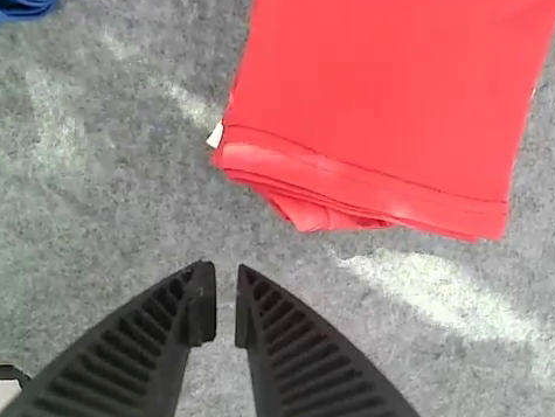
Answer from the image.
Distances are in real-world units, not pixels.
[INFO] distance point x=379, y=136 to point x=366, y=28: 1.9 inches
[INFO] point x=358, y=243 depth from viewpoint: 11.9 inches
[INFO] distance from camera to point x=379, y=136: 9.3 inches
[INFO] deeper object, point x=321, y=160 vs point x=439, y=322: point x=439, y=322
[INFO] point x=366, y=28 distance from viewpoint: 9.1 inches
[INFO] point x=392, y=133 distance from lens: 9.4 inches
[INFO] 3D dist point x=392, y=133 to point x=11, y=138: 6.9 inches
